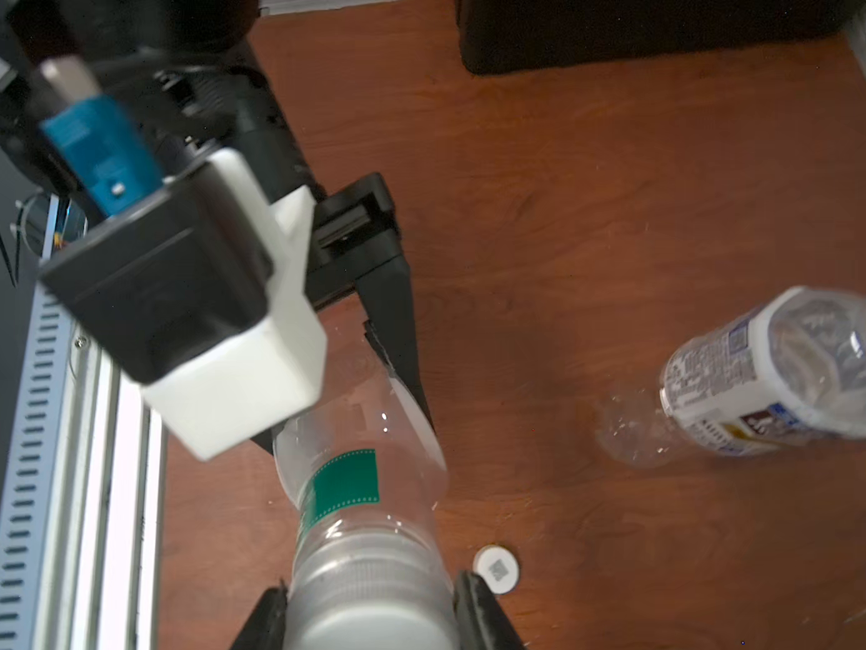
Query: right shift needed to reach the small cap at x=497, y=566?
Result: Yes.
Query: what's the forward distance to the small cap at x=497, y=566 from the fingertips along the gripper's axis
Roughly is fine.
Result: 15 centimetres or so.
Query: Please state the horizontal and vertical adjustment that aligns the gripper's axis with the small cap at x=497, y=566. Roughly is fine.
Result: Go 9 centimetres right and 17 centimetres down.
